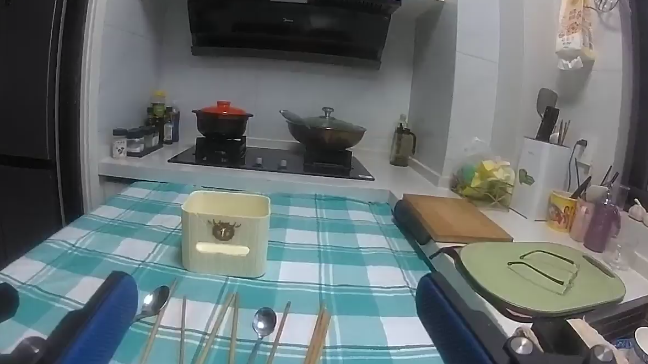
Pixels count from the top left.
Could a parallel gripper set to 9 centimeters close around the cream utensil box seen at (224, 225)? No.
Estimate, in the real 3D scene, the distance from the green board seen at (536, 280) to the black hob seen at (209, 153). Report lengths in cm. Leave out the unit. 116.5
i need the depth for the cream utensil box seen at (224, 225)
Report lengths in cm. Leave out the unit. 57.8
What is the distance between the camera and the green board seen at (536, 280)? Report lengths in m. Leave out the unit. 0.452
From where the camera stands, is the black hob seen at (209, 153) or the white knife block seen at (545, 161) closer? white knife block
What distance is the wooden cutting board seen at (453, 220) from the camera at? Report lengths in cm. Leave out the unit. 74.0
